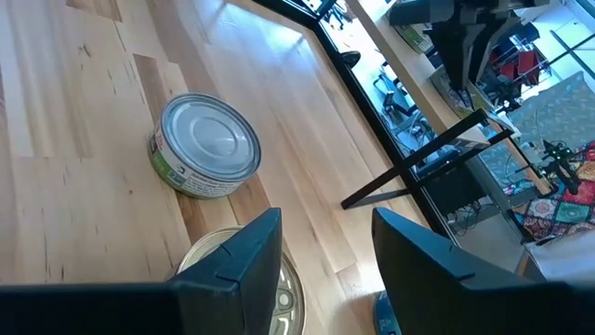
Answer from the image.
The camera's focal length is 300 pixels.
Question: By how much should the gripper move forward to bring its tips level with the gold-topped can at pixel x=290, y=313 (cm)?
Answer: ~4.7 cm

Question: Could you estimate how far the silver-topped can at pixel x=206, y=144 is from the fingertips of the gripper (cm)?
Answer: ~15.4 cm

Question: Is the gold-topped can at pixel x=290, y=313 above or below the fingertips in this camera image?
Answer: below

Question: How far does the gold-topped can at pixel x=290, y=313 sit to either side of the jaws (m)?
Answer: left by 0.019 m

